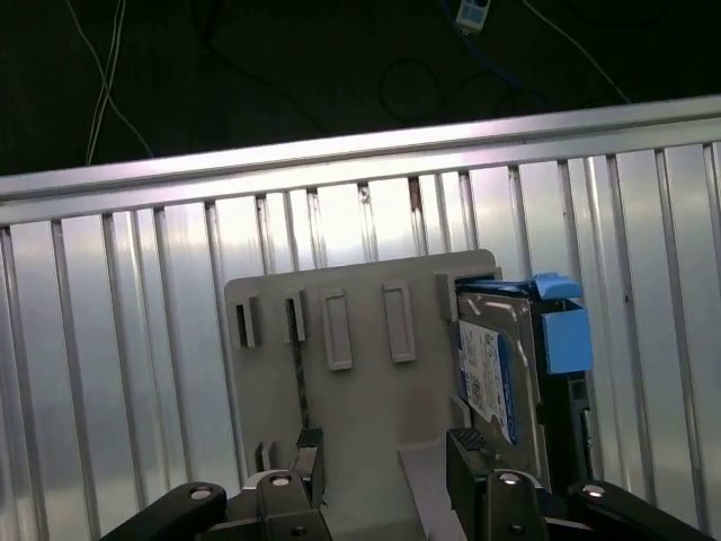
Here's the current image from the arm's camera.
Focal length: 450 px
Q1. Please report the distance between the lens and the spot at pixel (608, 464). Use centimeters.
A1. 34.9 cm.

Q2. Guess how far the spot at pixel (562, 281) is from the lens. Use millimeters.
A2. 187 mm.

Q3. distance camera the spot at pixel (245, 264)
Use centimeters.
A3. 34.4 cm.

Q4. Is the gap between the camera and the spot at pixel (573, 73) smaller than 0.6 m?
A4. No.

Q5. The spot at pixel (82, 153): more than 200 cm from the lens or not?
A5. No.

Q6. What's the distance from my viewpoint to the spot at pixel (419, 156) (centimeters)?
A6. 35.0 cm.

